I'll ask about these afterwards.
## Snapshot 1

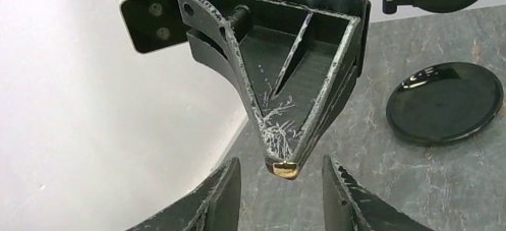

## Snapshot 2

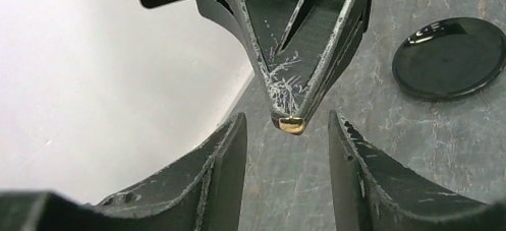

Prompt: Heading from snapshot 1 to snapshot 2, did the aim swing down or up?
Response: down

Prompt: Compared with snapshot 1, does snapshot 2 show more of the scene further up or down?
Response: down

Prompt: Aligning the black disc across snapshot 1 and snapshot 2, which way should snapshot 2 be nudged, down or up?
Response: down

